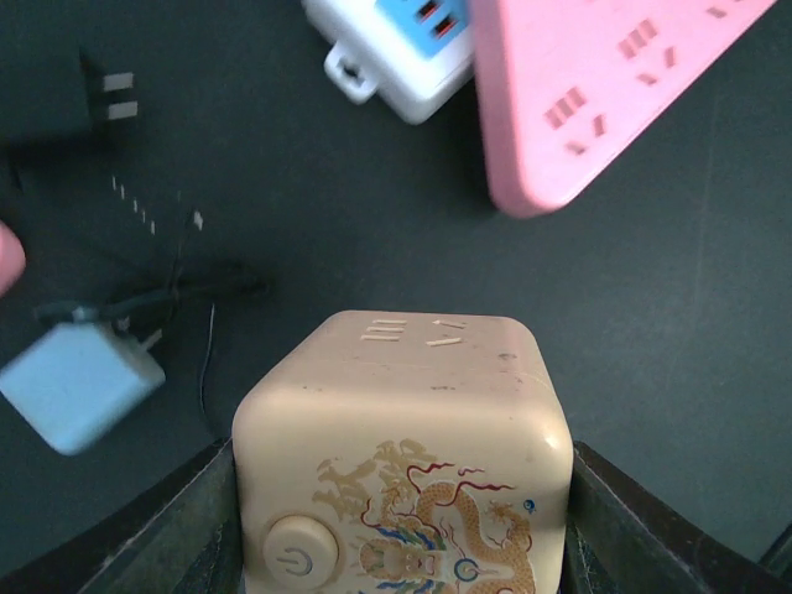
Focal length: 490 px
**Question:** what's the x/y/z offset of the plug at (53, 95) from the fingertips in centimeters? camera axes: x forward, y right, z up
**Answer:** (10.0, -14.0, 11.7)

